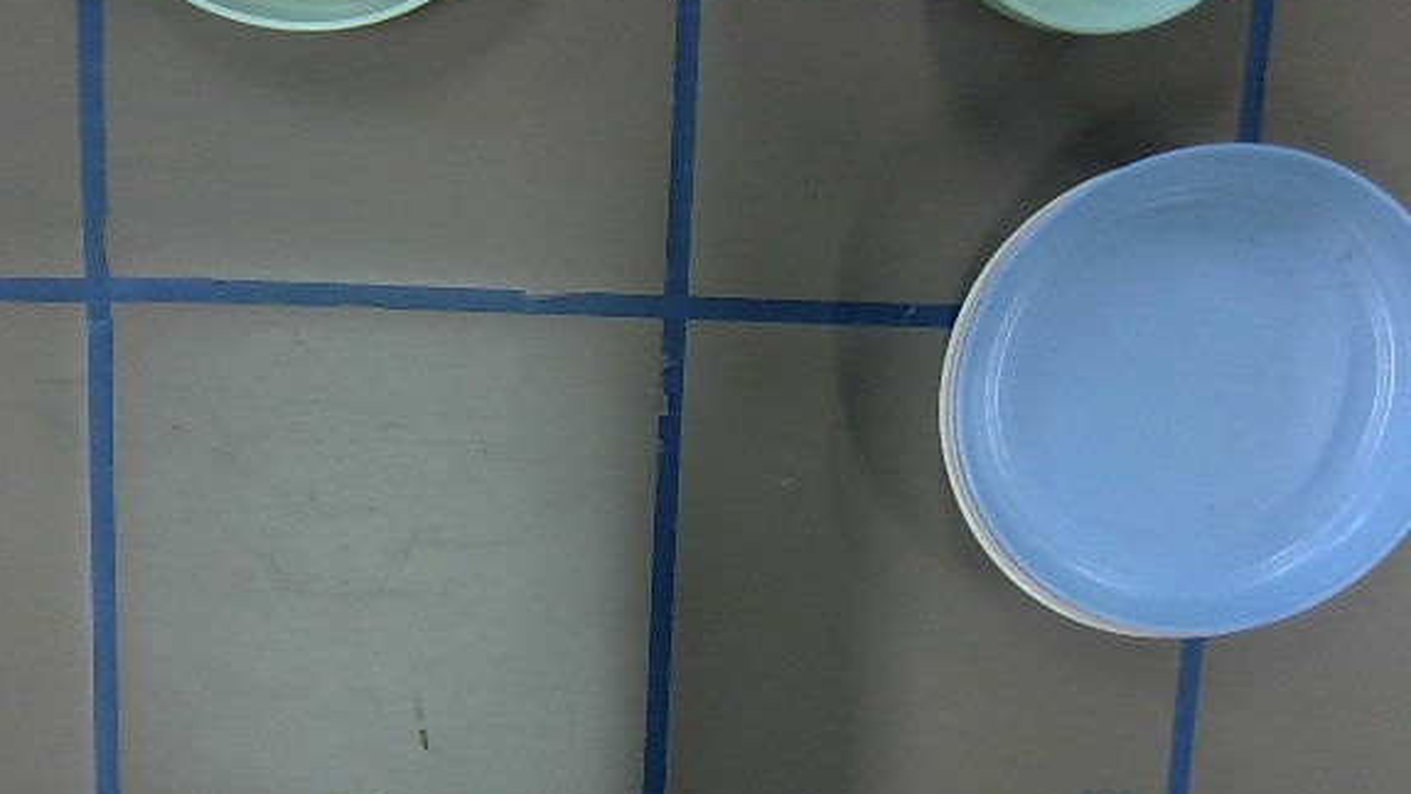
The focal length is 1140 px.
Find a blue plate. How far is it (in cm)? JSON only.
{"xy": [1178, 377], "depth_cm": 49.2}
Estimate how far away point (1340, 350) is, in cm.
48.7
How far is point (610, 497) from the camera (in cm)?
49.7
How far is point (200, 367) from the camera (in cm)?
48.3
